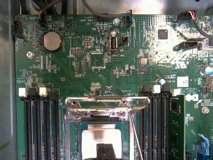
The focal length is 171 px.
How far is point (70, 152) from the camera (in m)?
0.19
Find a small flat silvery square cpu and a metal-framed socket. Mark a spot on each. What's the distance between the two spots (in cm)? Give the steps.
Small flat silvery square cpu: at (93, 138), depth ≈ 17.8 cm
Metal-framed socket: at (105, 104), depth ≈ 18.9 cm
Difference in the image plane ≈ 3.8 cm
Depth difference = 18.9 − 17.8 = 1.1 cm
Distance = √(difference in the image plane² + depth difference²) = √(3.8² + 1.1²) = 4.0 cm
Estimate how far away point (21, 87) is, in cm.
18.6
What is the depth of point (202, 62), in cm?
19.1
